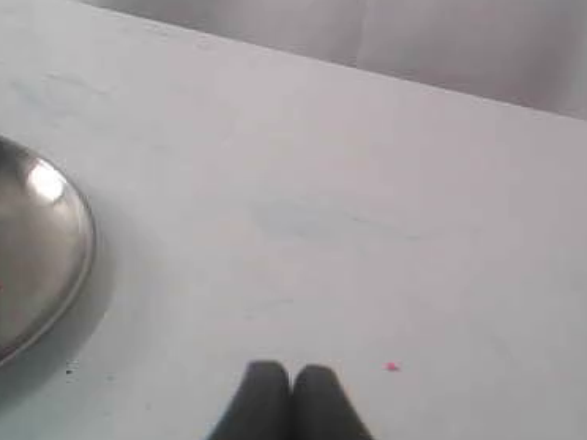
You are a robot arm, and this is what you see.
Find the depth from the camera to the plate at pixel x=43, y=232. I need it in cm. It's about 42.1 cm away.
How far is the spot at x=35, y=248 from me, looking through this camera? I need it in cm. I'd say 40.9 cm.
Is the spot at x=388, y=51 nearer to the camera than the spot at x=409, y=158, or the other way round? The closer one is the spot at x=409, y=158.
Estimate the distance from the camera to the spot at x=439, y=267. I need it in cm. I'd say 47.4 cm.
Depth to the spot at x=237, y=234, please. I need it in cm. 46.3 cm.
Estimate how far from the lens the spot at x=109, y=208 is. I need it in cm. Maybe 46.5 cm.
